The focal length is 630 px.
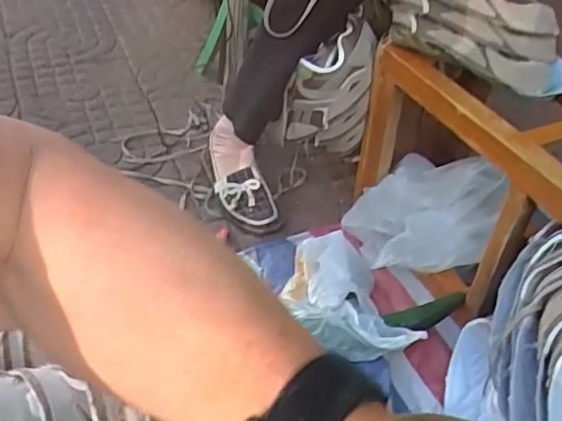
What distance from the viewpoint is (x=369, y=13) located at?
897 mm

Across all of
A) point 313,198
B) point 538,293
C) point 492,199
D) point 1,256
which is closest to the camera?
point 1,256

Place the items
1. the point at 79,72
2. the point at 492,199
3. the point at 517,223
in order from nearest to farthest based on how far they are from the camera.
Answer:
1. the point at 517,223
2. the point at 492,199
3. the point at 79,72

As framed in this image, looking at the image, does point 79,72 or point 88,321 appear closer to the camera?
point 88,321

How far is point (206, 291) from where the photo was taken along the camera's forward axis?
0.733ft

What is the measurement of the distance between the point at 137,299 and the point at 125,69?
129.0cm

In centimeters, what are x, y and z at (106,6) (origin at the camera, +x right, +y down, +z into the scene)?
(-45.2, -53.1, 165.6)

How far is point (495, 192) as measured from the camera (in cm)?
84.3

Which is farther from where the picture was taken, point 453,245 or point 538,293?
point 453,245

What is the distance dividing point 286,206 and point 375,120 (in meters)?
0.27

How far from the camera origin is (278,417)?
200 mm

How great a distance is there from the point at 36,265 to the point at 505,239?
632mm

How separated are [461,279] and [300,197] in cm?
33.2

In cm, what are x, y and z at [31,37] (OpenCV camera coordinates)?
(-54.7, -38.0, 140.9)

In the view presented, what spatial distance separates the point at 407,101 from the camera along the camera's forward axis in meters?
0.87

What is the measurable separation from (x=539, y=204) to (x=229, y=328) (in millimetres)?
570

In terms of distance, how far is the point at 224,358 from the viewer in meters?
0.21

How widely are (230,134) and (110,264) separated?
822 millimetres

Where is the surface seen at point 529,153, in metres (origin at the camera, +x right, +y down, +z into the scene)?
(0.281, -0.065, 0.697)

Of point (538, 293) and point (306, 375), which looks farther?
point (538, 293)

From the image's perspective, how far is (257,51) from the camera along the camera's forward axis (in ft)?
3.10

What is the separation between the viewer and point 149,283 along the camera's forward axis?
22.4 cm

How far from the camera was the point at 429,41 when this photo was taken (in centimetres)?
77.3
